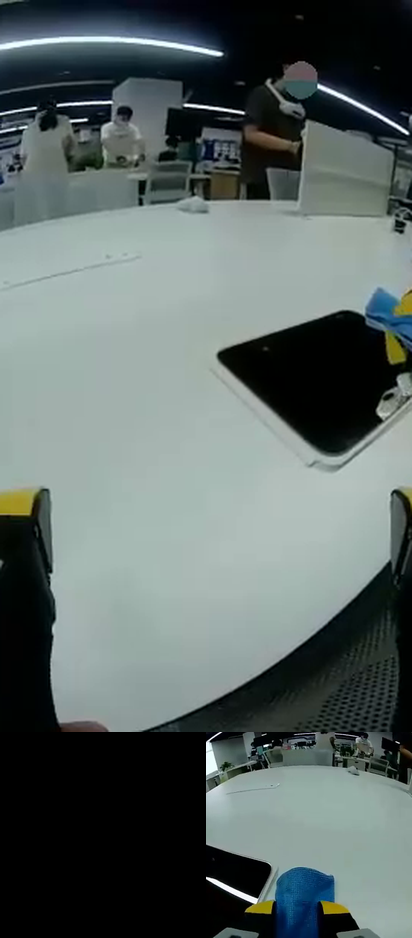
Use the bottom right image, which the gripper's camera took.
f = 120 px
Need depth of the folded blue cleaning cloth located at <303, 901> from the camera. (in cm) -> Its depth is about 10 centimetres.
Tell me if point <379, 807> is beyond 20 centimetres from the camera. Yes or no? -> Yes.
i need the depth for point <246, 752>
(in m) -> The camera is 3.99 metres from point <246, 752>.
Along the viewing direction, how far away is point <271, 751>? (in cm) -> It's about 171 centimetres away.
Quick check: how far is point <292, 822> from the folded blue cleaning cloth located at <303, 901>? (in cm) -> Just about 18 centimetres.
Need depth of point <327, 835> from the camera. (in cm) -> About 22 centimetres.
